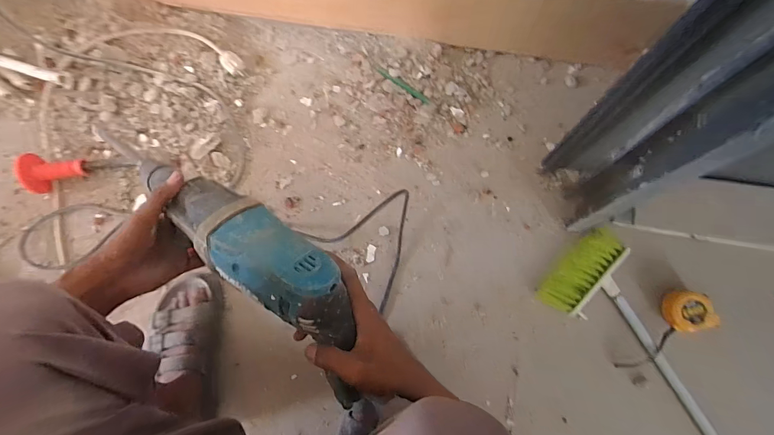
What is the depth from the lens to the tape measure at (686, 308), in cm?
58.2
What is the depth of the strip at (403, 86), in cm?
66.0
